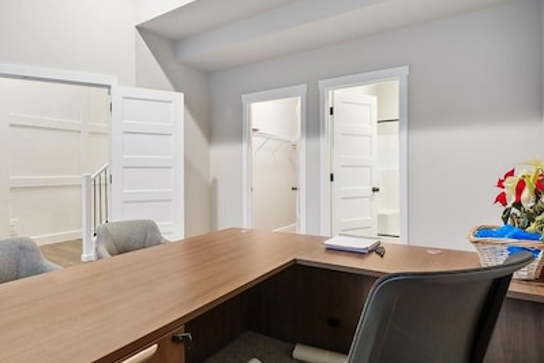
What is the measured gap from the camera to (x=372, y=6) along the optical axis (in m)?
3.24

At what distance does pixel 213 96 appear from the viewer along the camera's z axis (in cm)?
493

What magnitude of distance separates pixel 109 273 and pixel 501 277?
4.48 ft

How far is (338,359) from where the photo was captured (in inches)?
77.4

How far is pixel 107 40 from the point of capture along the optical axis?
3.74 meters

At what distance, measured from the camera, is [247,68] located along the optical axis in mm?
4697

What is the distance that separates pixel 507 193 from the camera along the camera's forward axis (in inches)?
66.9

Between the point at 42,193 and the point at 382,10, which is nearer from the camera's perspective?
the point at 382,10

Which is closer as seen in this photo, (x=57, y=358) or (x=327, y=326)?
(x=57, y=358)

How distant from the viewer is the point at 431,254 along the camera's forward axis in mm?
2010

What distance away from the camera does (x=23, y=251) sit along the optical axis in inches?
72.2

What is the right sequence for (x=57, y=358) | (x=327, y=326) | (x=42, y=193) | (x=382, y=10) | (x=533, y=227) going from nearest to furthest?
1. (x=57, y=358)
2. (x=533, y=227)
3. (x=327, y=326)
4. (x=382, y=10)
5. (x=42, y=193)

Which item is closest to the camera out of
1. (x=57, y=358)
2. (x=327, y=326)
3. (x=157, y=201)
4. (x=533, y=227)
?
(x=57, y=358)

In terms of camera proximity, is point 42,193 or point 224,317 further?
point 42,193

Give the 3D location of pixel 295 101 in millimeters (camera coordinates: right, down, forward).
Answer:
(359, -1379, 6503)

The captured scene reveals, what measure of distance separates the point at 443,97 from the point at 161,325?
3.42m

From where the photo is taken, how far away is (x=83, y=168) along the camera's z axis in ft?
19.5

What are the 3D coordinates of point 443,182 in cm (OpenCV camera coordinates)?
(154, 0, 363)

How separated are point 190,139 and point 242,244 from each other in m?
2.78

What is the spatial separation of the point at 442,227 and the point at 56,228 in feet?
17.6

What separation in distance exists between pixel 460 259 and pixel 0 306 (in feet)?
6.40

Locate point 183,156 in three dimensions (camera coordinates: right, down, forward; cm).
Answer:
(-105, -30, 424)

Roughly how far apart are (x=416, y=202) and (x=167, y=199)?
255 centimetres
